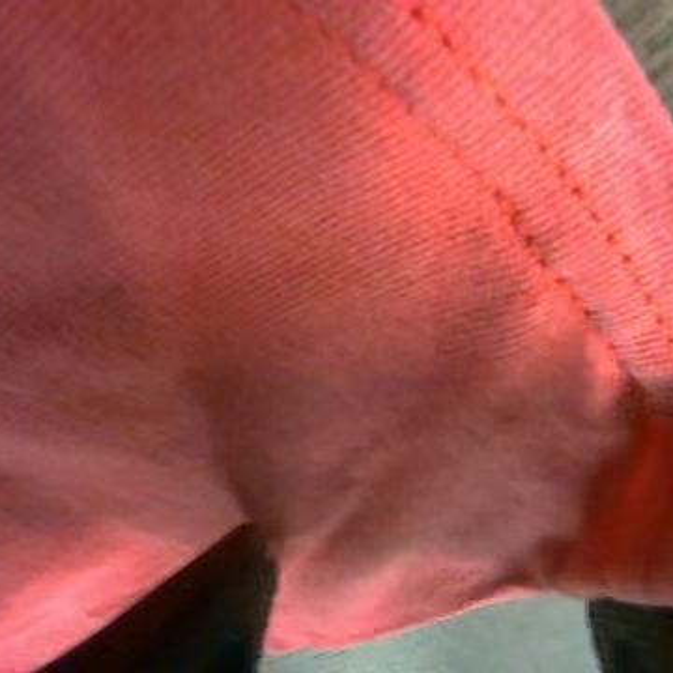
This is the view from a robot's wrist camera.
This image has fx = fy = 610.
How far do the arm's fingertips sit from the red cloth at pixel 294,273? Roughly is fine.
Roughly 5 centimeters
